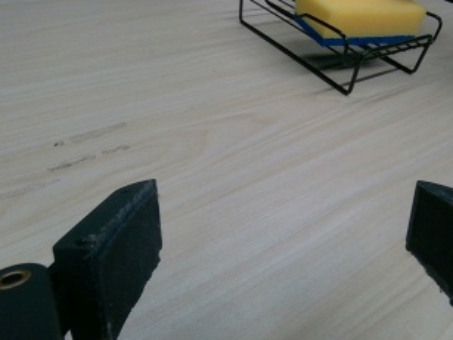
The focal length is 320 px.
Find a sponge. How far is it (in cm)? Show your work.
Position in the image: (375, 21)
Edges: (298, 22), (421, 22)
Apparent span = 421 - 298 = 123 px
Actual span: about 12.3 cm
Distance = focal length * actual span / apparent span = 320 * 12.3 / 123 = 32.0 cm
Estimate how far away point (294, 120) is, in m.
0.274
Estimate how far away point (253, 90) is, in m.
0.300
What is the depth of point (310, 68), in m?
0.337
